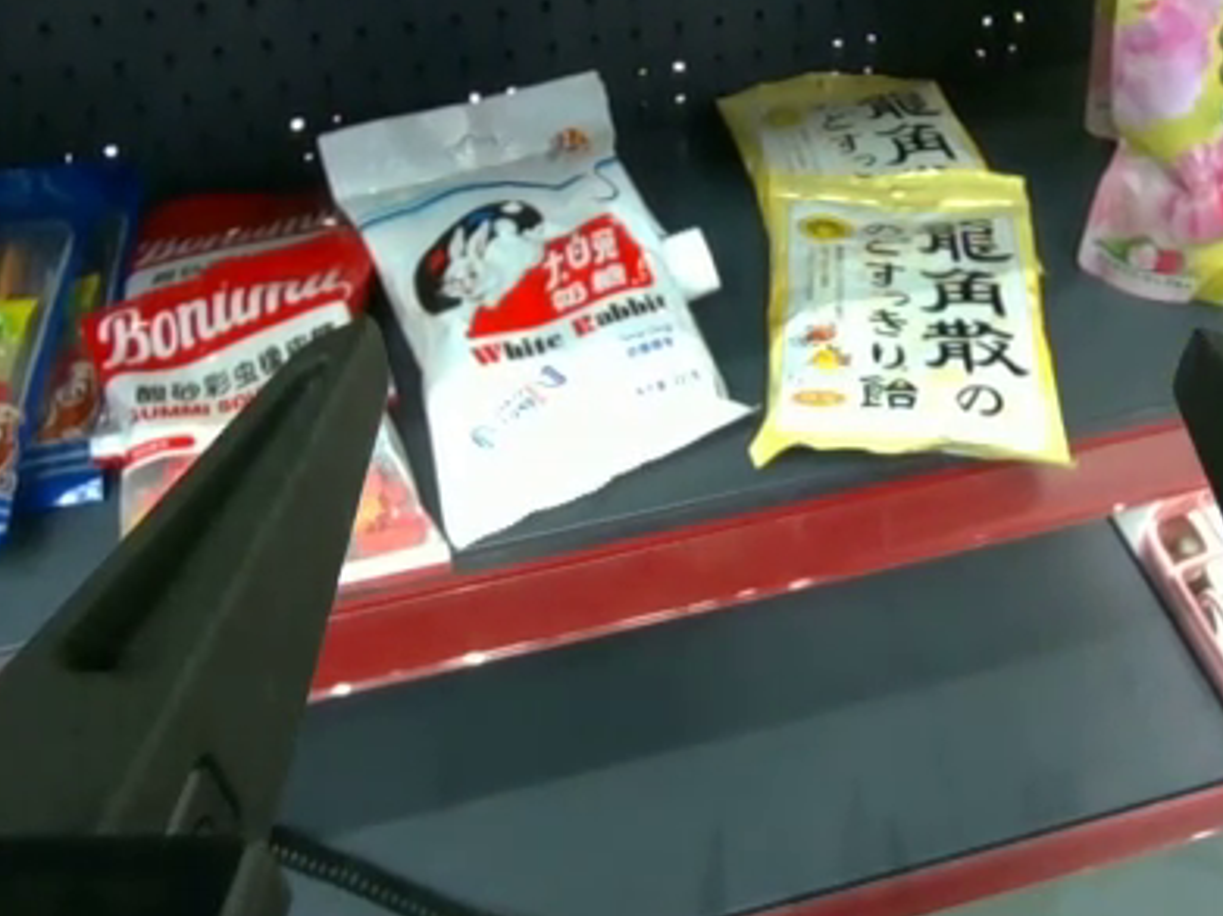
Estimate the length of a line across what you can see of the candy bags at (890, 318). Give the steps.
Physical size ≈ 12.3 cm
Edge pixels: (769, 319), (1041, 317)
Size in pixels = √((1041 − 769)² + (319 − 317)²) = 272 px
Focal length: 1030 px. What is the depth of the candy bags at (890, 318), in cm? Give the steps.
Distance from the camera = focal length × physical size / size in pixels = 1030 × 12.3 / 272 = 46.6 cm
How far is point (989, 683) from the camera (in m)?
0.79
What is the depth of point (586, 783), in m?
0.74
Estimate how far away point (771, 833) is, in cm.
72.2
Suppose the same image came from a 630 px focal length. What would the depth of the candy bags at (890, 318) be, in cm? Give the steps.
Distance from the camera = focal length × physical size / size in pixels = 630 × 12.3 / 272 = 28.5 cm
